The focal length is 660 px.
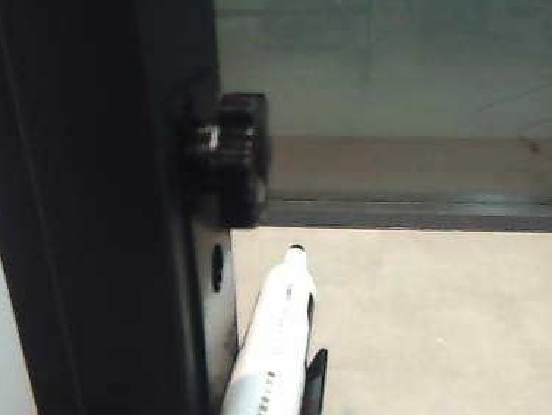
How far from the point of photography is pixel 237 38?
1.735 metres

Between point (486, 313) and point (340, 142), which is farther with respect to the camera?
point (340, 142)

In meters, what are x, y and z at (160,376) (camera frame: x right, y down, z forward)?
(-0.019, 0.027, 0.109)

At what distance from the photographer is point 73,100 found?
0.291 ft

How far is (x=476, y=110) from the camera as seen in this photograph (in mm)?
1742

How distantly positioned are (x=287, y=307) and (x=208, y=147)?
0.197ft

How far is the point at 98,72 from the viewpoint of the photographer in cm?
8.7

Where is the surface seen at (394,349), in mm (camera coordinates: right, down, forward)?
(253, 303, 1427)

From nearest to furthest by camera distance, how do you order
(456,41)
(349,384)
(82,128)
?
1. (82,128)
2. (349,384)
3. (456,41)

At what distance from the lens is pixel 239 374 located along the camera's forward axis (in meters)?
0.127

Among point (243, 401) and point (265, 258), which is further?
point (265, 258)

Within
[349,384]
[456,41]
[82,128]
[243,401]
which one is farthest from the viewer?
[456,41]

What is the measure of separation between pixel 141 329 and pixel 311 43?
167.0cm

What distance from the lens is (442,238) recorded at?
6.044 feet

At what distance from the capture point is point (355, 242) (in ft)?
6.028

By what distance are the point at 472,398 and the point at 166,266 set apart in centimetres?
130.7

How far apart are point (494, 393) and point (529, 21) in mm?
898

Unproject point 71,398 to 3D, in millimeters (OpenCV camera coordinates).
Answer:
(-35, 33, 117)

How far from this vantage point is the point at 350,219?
1.899m

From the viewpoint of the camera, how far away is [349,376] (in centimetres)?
136.3

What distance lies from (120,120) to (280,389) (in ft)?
0.198

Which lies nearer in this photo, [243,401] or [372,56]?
[243,401]

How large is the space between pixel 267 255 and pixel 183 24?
1687 millimetres
